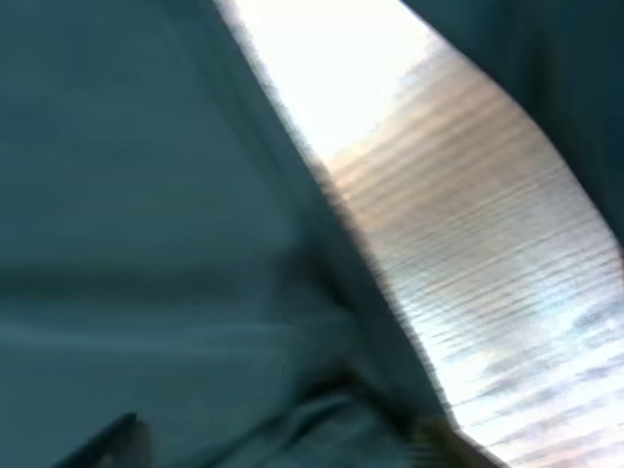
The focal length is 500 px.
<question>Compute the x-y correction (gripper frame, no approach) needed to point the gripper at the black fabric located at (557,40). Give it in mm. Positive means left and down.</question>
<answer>[-70, -70]</answer>
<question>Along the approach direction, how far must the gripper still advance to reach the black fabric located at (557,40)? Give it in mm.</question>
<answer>66</answer>
